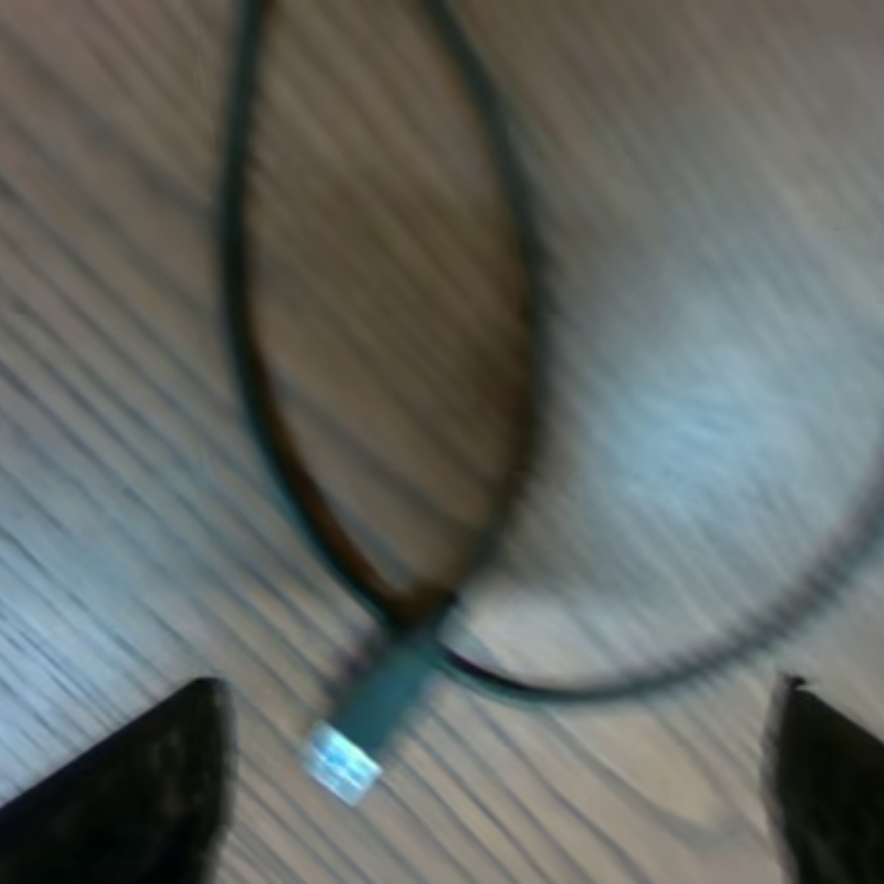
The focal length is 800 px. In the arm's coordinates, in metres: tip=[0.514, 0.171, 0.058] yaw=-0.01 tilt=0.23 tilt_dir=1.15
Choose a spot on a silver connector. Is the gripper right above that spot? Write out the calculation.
Silver connector: at (337, 759)
Where the gripper would land: (476, 538)
Gap right in the image ≈ -0.029 m
Gap up in the image ≈ -0.049 m
Image right, in the arm's axes = (cos(yaw), sin(yaw)) = (cos(-0.01), sin(-0.01)) = (1.000, -0.010)
Image up, in the arm's axes = (-sin(yaw), cos(yaw)) = (0.010, 1.000)
Move = gap right × image right + gap up × image up = -0.029 × (1.000, -0.010) + (-0.049) × (0.010, 1.000) = (-0.029, -0.049) m
Target = tip + move = (0.514, 0.171) + (-0.029, -0.049) = (0.485, 0.122) m
Distance to move = √((-0.029)² + (-0.049)²) = 0.057 m
Lined up (within 0.02 m)? 0.057 ≥ 0.02, so no
